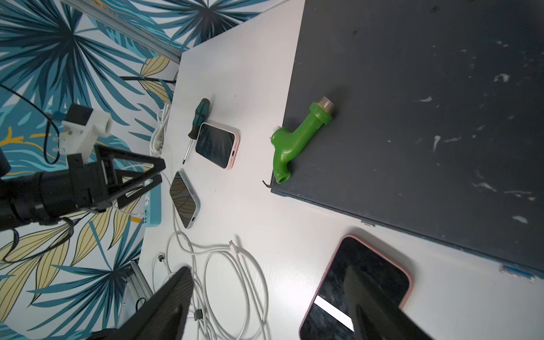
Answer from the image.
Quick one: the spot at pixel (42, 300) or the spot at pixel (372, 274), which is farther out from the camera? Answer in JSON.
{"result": "spot at pixel (42, 300)"}
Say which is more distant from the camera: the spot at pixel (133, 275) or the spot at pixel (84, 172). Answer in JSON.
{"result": "spot at pixel (133, 275)"}
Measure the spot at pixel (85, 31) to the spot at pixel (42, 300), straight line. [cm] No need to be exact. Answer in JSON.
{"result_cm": 74}
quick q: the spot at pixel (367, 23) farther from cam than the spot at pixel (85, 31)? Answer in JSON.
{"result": false}
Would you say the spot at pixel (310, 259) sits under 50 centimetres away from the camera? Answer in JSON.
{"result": true}
